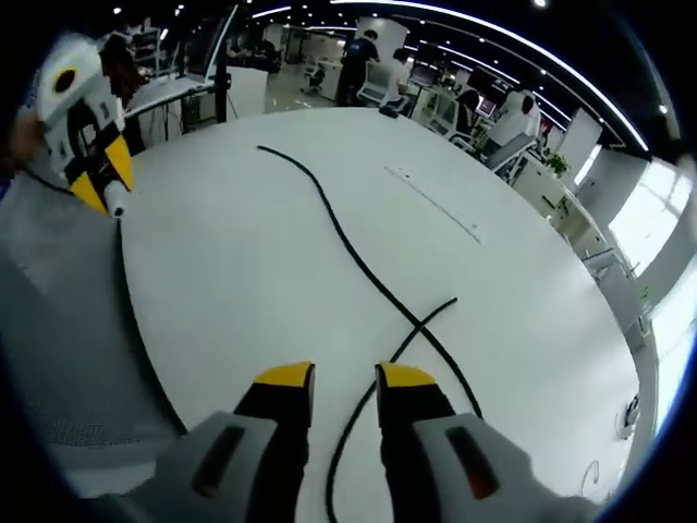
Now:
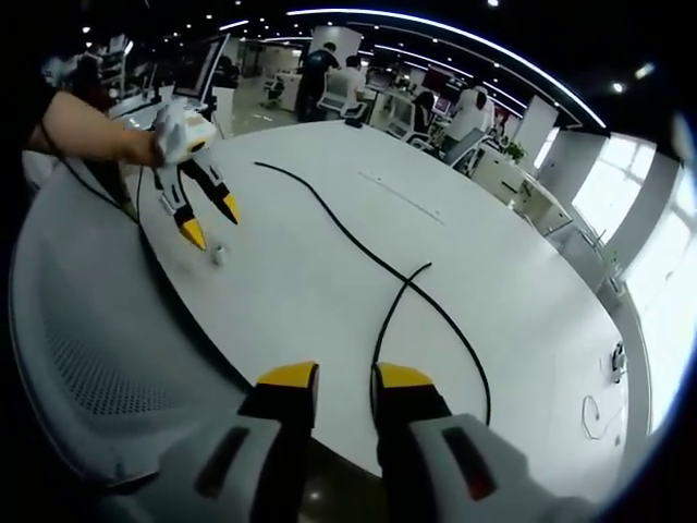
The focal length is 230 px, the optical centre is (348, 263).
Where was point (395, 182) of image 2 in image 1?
[427, 182]
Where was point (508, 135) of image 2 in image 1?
[550, 147]
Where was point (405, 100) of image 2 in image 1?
[449, 98]
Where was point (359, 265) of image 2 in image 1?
[356, 293]
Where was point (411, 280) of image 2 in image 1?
[424, 324]
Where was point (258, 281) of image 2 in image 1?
[217, 302]
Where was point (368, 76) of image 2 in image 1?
[412, 71]
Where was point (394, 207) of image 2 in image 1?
[421, 214]
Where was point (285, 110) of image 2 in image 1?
[325, 98]
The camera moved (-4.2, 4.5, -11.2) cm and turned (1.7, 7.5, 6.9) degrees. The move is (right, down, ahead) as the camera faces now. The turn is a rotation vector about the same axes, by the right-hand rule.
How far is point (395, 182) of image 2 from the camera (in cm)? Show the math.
Match in image 1: (427, 182)
Lens distortion: too large to triangulate
Depth by eye ≈ 67.3 cm
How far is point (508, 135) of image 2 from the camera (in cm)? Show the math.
Match in image 1: (550, 147)
Lens distortion: too large to triangulate
Depth by eye ≈ 346.2 cm
